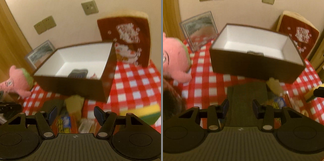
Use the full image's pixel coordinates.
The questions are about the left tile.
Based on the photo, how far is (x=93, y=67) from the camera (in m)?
0.473

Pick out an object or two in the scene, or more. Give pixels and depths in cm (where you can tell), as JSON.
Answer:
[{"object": "red-and-white checked tablecloth", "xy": [137, 86], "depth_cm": 30.2}, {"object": "striped knitted sock", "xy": [78, 73], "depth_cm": 44.1}, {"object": "yellow-and-green sponge", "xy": [147, 114]}, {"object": "dark red lucky-cat cushion", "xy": [129, 37], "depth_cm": 30.9}, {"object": "dark brown open box", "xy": [75, 86], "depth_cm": 30.1}]

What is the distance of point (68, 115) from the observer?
273 millimetres

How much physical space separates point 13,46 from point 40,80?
428mm

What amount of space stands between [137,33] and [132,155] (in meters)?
0.377

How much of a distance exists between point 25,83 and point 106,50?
47.5 cm

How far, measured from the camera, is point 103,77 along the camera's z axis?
0.241m

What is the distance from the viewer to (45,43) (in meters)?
0.611

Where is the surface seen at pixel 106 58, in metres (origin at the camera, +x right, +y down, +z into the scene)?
(0.133, -0.116, 0.457)

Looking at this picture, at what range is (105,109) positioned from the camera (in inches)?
11.48

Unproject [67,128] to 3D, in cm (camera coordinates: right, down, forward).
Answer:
(-3.8, 14.3, 24.8)

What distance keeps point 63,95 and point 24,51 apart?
53.6 centimetres

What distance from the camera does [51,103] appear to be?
33.4 cm

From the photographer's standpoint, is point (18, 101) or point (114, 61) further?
point (18, 101)

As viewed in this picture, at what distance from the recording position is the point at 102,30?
368 mm

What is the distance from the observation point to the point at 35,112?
1.258ft

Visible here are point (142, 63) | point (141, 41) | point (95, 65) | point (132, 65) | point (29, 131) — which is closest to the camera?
point (29, 131)
